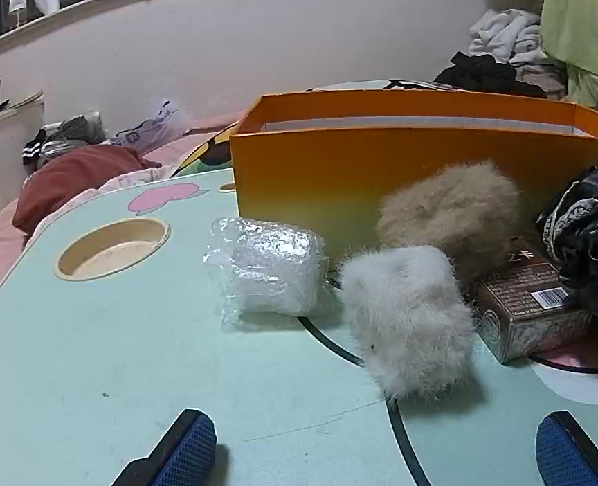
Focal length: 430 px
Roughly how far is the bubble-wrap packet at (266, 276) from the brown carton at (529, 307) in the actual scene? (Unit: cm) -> 9.7
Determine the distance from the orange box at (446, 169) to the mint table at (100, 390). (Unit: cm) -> 16.0
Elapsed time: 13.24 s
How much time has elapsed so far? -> 13.24 seconds have elapsed.
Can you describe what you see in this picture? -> Two furry objects, a clear plastic-wrapped item, a small brown carton and a dark patterned item sit by a large orange box, with pillows and folded cloth in the background.
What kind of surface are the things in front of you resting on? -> A pale mint-green tabletop
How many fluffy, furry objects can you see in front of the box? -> There are two fluffy objects.
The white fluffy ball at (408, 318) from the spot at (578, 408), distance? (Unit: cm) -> 6.8
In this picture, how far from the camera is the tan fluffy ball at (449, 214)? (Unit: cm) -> 14.2
